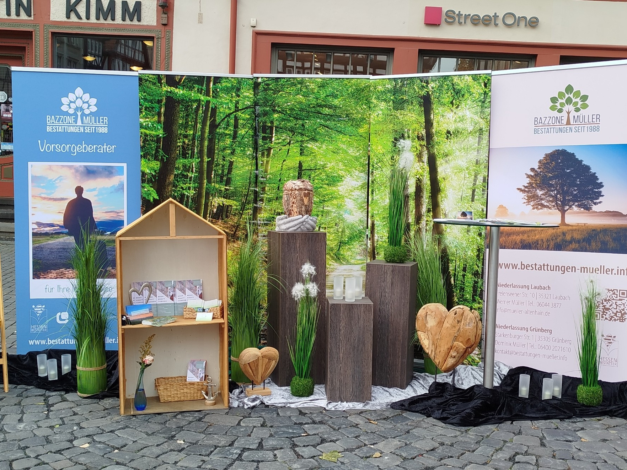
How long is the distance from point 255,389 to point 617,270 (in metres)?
2.60

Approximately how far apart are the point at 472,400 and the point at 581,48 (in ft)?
20.8

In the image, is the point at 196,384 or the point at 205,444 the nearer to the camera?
the point at 205,444

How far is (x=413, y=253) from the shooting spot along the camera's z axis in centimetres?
444

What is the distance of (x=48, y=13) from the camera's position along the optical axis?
7985mm

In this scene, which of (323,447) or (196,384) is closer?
(323,447)

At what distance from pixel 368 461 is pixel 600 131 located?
2.72 meters

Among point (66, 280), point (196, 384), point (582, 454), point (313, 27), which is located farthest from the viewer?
point (313, 27)

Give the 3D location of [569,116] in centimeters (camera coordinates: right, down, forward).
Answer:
(179, -83, 413)

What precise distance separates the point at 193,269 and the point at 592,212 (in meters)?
2.80

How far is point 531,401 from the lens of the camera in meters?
3.88

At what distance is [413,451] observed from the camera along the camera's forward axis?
3.18 metres

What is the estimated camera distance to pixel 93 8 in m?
7.97

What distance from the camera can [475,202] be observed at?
4.45 m

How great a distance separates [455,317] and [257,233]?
5.67 feet

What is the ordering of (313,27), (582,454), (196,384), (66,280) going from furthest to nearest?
(313,27)
(66,280)
(196,384)
(582,454)

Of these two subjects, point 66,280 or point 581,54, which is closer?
point 66,280

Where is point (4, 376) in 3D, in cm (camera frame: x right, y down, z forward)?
(-203, 92, 388)

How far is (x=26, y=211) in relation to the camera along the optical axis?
14.7 ft

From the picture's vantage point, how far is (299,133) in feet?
15.4

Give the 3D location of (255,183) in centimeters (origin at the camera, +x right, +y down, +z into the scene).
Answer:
(-47, -41, 474)

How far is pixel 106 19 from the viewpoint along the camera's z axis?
7992 mm

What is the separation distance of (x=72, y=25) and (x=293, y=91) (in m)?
4.91
